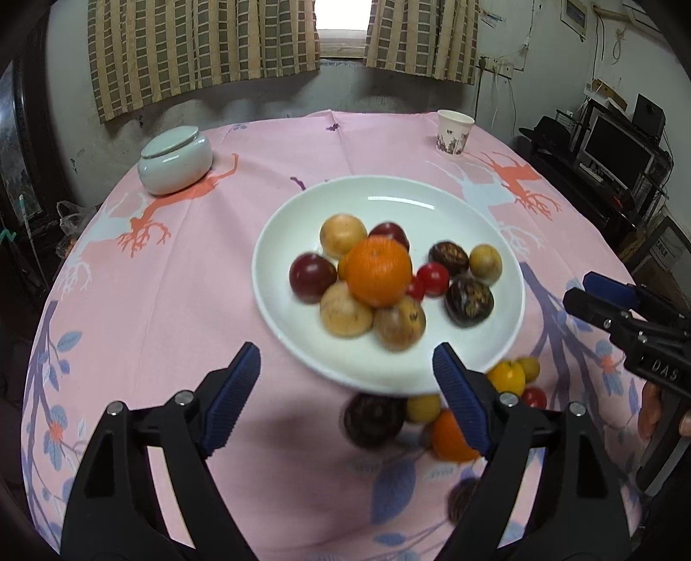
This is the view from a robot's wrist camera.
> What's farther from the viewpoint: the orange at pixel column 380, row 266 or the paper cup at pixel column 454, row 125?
paper cup
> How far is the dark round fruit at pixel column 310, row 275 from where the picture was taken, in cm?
20.4
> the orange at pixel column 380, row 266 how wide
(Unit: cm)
4.4
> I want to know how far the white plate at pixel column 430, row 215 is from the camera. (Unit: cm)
30.2
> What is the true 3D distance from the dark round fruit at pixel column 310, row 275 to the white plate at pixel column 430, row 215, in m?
0.178
